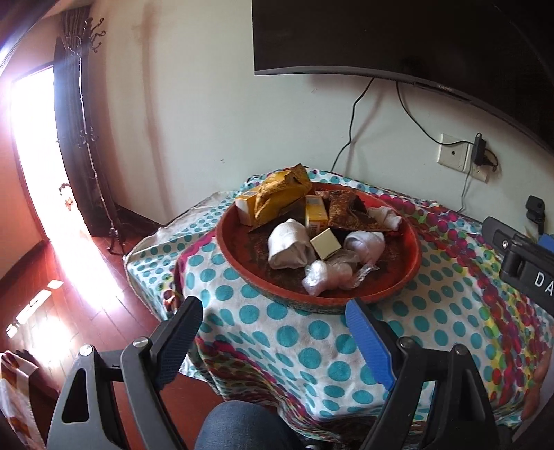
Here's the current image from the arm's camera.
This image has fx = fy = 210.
the cloth @ [289, 245] real width = 2 inches
spatial distance the cloth @ [289, 245] to the red round tray @ [245, 250] = 4 inches
camera range to the red round tray @ [245, 250] = 13 inches
